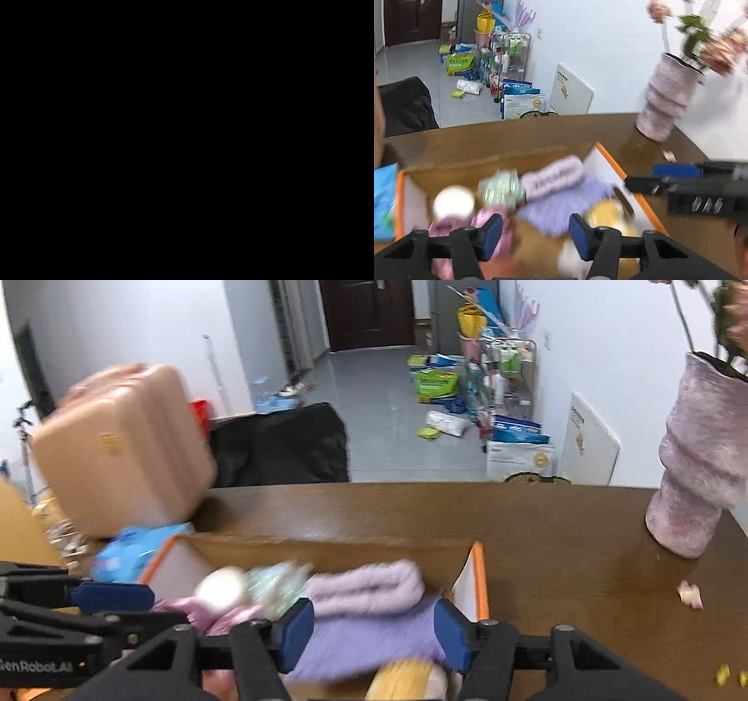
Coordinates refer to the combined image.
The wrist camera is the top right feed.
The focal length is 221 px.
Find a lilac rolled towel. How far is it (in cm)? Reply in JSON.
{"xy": [552, 174], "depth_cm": 32.5}
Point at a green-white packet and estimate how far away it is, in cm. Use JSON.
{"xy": [502, 189], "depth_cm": 29.6}
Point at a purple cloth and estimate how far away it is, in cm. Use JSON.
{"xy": [555, 206], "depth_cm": 30.2}
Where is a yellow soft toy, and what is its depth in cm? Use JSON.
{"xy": [608, 218], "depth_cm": 28.7}
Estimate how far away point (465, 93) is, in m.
2.045
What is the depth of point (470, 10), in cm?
209.8
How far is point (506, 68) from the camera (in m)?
1.819
